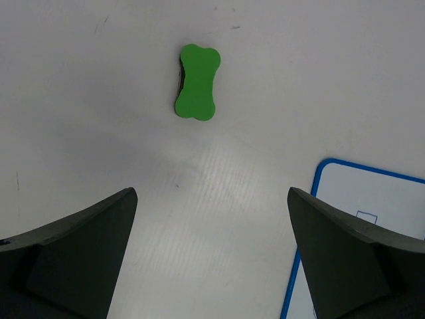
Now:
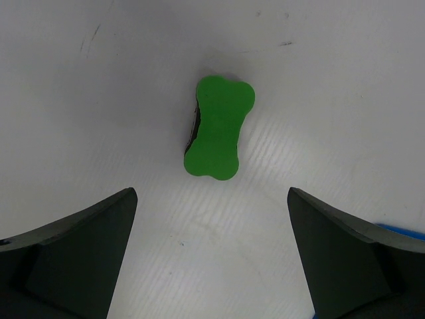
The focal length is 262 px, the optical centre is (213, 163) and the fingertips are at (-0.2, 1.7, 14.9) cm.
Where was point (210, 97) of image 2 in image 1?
[190, 58]
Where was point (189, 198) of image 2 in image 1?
[181, 141]
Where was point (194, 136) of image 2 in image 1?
[182, 86]
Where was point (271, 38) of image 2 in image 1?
[225, 24]
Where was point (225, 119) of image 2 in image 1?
[202, 73]
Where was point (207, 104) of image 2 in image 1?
[188, 63]
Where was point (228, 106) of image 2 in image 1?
[203, 64]
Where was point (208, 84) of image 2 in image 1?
[188, 49]
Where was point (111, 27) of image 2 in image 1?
[116, 17]
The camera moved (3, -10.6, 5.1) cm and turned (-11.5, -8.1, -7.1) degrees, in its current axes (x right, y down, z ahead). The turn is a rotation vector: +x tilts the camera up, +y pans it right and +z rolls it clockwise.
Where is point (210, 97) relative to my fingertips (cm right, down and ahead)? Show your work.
Match in image 1: (190, 58)
Lens distortion: small
With the camera's turn undone = (190, 58) rotated by (11.5, 8.1, 7.1) degrees = (245, -9)
Parallax in y = -9 - 97 = -106 px
Pixels from centre = -9 - 163 = -172 px
Depth = (focal length × move down - pixels from centre × move ahead) / parallax = (262 × (-10.6) - (-172) × 5.1) / (-106) = (-2777.2 - (-877.2)) / (-106) = -1900 / (-106) = 17.9 cm
Right of the camera = (x - centre x) × depth / focal length = (210 - 213) × 17.9 / 262 = -0.2 cm
Down from the camera = (y - centre y) × depth / focal length = (97 - 163) × 17.9 / 262 = -4.5 cm
Offset = (right, down, depth) - fingertips = (-0.2, -4.5, 17.9) - (-0.2, 1.7, 14.9) = (0.0, -6.2, 3.0) cm
Between the fingers? no
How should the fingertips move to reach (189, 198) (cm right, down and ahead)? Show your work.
Match in image 1: (181, 141)
Lens distortion: small
With the camera's turn undone = (181, 141) rotated by (11.5, 8.1, 7.1) degrees = (224, 85)
Parallax in y = 85 - 198 = -113 px
Pixels from centre = 85 - 163 = -78 px
Depth = (focal length × move down - pixels from centre × move ahead) / parallax = (262 × (-10.6) - (-78) × 5.1) / (-113) = (-2777.2 - (-397.8)) / (-113) = -2379.4 / (-113) = 21.1 cm
Right of the camera = (x - centre x) × depth / focal length = (189 - 213) × 21.1 / 262 = -1.9 cm
Down from the camera = (y - centre y) × depth / focal length = (198 - 163) × 21.1 / 262 = 2.8 cm
Offset = (right, down, depth) - fingertips = (-1.9, 2.8, 21.1) - (-0.2, 1.7, 14.9) = (-1.7, 1.1, 6.2) cm
Between the fingers? no
